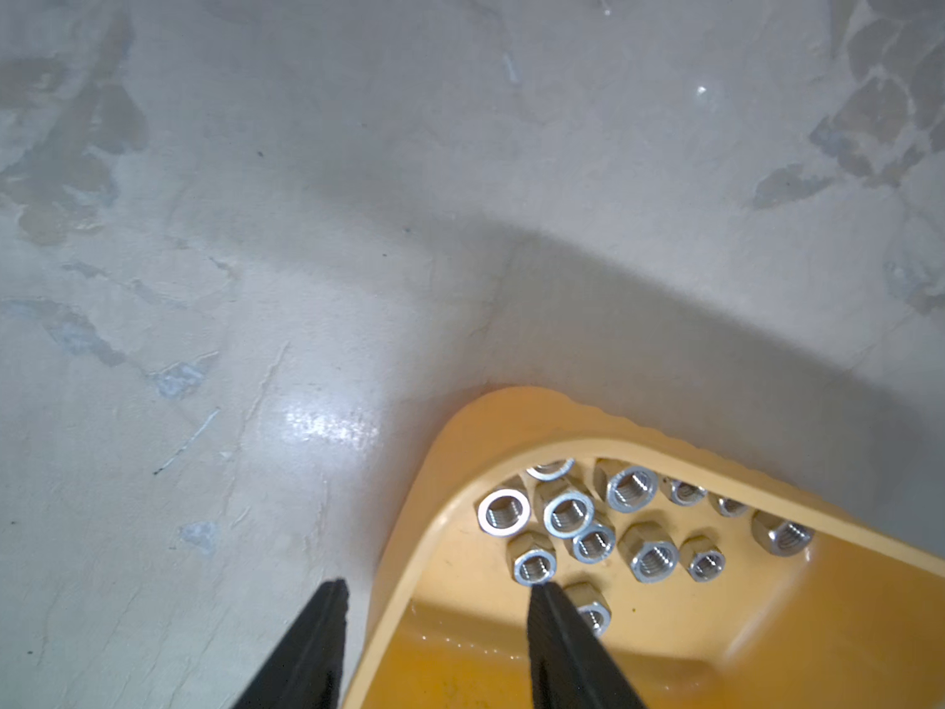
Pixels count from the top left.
**Dragging the shiny silver hex nut located at (702, 559) to the left in the image: toward the centre or away from the centre?**
toward the centre

**Would pulling the shiny silver hex nut located at (702, 559) to the right bring it closer to the centre of the photo?**
no

